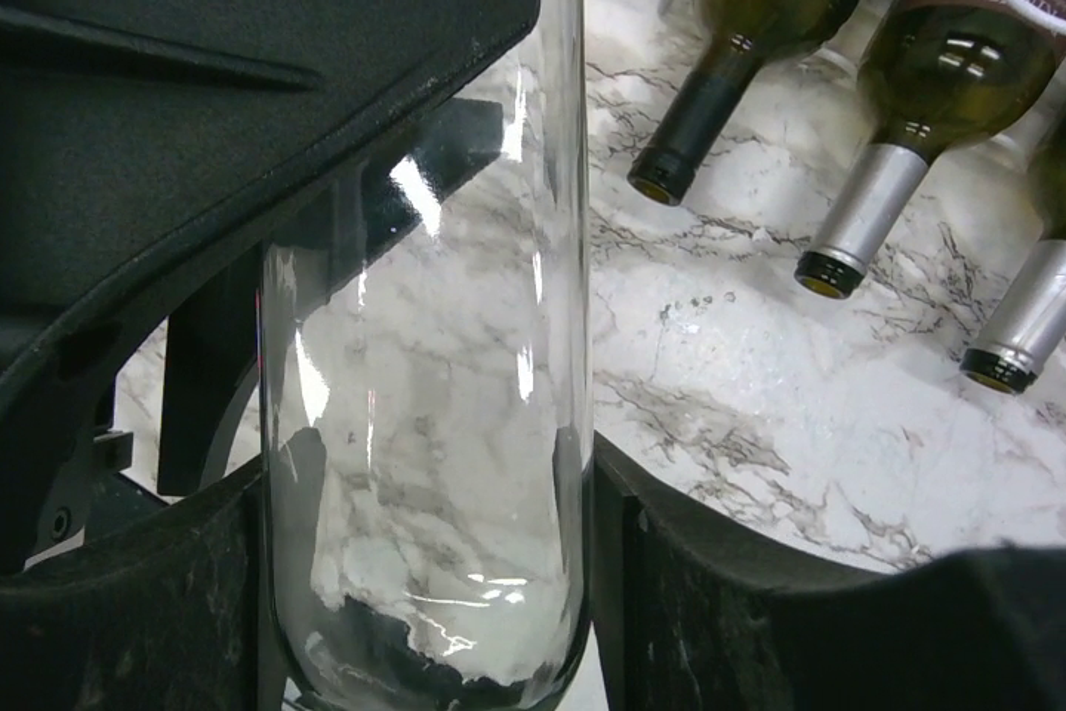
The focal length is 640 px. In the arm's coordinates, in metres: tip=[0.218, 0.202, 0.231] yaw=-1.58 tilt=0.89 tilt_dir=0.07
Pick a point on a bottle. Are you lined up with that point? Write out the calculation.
Bottle: at (958, 67)
Spot straight below the gripper: (448, 441)
Gap right in the image ~ 0.205 m
Gap up in the image ~ 0.144 m
Image right, in the arm's axes = (cos(yaw), sin(yaw)) = (cos(-1.58), sin(-1.58)) = (-0.009, -1.000)
Image up, in the arm's axes = (-sin(yaw), cos(yaw)) = (1.000, -0.009)
Move = gap right * image right + gap up * image up = 0.205 * (-0.009, -1.000) + 0.144 * (1.000, -0.009) = (0.142, -0.206) m
New position = tip + move = (0.218, 0.202) + (0.142, -0.206) = (0.360, -0.004) m
Length of the move = sqrt(0.142**2 + (-0.206)**2) = 0.250 m
Lined up (within 0.02 m)? 0.250 >= 0.02, so no
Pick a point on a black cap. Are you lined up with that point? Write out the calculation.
Black cap: at (983, 366)
Spot straight below the gripper: (448, 441)
Gap right in the image ~ 0.229 m
Gap up in the image ~ 0.014 m
Image right, in the arm's axes = (cos(yaw), sin(yaw)) = (cos(-1.58), sin(-1.58)) = (-0.009, -1.000)
Image up, in the arm's axes = (-sin(yaw), cos(yaw)) = (1.000, -0.009)
Move = gap right * image right + gap up * image up = 0.229 * (-0.009, -1.000) + 0.014 * (1.000, -0.009) = (0.012, -0.229) m
New position = tip + move = (0.218, 0.202) + (0.012, -0.229) = (0.230, -0.027) m
Length of the move = sqrt(0.012**2 + (-0.229)**2) = 0.229 m
Lined up (within 0.02 m)? 0.229 >= 0.02, so no
